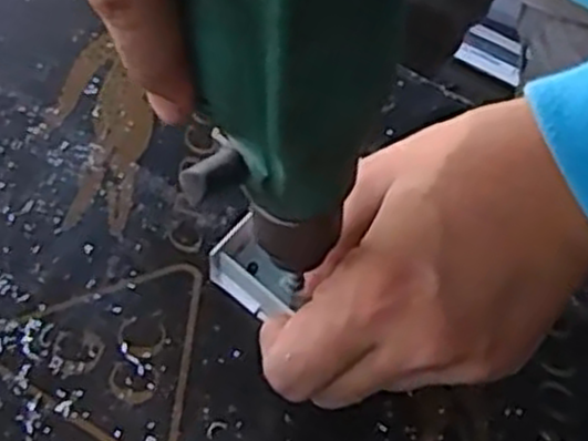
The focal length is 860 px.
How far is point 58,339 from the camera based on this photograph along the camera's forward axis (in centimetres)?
33.1

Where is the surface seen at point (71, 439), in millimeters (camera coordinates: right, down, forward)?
(-82, 80, 313)

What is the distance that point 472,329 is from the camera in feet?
0.891

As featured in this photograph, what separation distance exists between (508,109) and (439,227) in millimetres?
47

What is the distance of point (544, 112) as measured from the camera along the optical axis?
268mm

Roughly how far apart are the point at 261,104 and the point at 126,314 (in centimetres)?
15.8

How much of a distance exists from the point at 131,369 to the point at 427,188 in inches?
5.26

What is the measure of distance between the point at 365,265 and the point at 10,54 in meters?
0.219

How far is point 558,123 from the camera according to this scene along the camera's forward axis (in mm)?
265

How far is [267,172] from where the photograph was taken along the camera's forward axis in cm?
23.5

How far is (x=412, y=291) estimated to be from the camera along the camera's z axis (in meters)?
0.267

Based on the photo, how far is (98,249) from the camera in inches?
13.77

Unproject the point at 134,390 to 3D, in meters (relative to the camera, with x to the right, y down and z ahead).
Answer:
(-0.060, 0.063, 0.323)

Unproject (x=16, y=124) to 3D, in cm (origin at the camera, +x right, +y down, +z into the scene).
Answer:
(-12.5, -4.3, 37.7)

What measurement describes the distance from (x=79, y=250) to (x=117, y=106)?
0.236ft

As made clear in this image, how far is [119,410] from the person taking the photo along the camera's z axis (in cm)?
31.9

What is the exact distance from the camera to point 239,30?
0.188 meters
